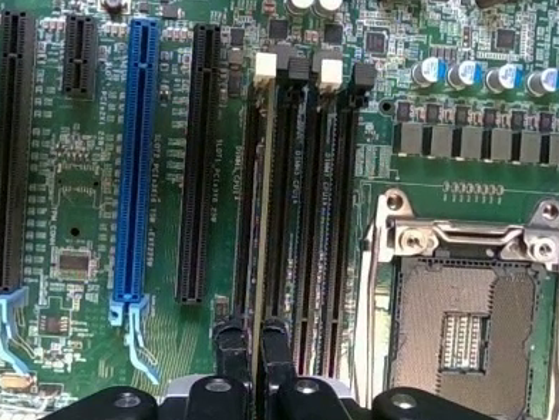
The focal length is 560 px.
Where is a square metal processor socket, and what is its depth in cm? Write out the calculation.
Location: (470, 321)
Endpoints: (358, 304), (558, 316)
Apparent size = sqrt((558 - 358)^2 + (316 - 304)^2) = 200 px
Physical size ≈ 7.3 cm
Distance = focal length * physical size / apparent size = 560 * 7.3 / 200 = 20.4 cm
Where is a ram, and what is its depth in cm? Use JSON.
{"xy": [259, 195], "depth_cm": 18.8}
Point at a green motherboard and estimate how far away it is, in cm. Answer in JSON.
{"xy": [70, 195], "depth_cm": 18.7}
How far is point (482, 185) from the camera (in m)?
0.19
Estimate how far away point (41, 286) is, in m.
0.19
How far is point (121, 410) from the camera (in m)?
0.10
